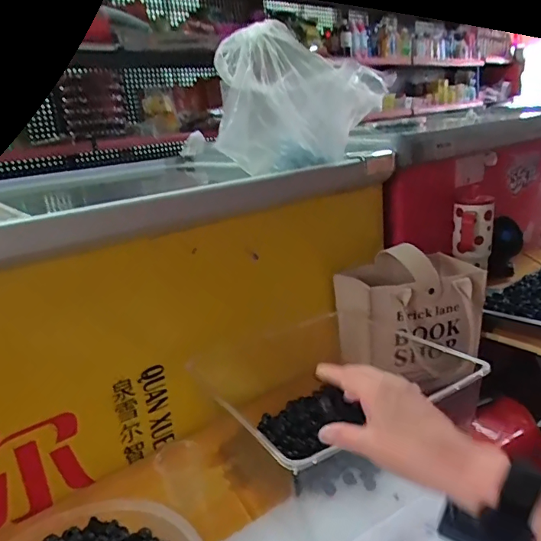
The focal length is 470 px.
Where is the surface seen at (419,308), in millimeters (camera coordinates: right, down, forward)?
(267, 68, 832)

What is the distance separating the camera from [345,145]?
1.03 metres

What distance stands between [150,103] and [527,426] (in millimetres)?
2176

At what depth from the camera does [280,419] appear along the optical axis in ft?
2.52

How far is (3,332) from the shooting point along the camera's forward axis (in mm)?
663

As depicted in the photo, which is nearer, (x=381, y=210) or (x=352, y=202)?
(x=352, y=202)

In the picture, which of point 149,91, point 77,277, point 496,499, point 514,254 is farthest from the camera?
point 149,91

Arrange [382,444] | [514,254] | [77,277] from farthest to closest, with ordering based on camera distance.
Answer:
[514,254], [77,277], [382,444]

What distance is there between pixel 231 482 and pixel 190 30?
7.021 feet

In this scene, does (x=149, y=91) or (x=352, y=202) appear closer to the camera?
(x=352, y=202)

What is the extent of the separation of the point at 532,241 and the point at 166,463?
115.6cm

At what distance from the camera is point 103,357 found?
0.74 m

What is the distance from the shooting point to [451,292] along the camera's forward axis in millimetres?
836

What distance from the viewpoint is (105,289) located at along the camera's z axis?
730mm

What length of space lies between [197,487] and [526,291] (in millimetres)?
715

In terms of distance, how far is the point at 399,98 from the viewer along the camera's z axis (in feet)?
8.48

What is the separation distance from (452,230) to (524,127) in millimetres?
311

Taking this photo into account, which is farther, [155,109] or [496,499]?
[155,109]

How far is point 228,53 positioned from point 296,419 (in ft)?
2.15

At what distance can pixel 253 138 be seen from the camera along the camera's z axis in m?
0.90

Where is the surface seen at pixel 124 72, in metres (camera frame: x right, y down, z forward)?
(-0.690, -0.940, 2.208)

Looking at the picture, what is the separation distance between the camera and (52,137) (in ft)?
7.33

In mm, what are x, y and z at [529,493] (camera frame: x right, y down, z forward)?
(181, 155, 325)
